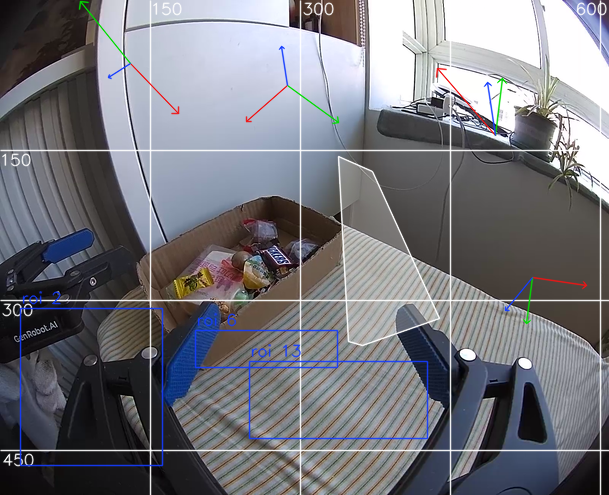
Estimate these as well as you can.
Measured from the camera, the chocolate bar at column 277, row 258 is 11.4 inches away.
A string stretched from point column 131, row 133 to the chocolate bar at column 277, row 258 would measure 10.4 inches.
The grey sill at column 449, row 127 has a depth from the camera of 18.6 inches.
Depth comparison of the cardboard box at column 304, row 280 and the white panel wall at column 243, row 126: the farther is the white panel wall.
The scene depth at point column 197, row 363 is 3.1 inches.
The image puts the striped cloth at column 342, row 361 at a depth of 8.8 inches.
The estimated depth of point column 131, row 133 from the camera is 8.7 inches.
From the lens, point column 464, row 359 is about 2.4 inches away.
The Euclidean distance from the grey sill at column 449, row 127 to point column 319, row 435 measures 26.3 inches.
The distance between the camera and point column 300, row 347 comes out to 9.4 inches.
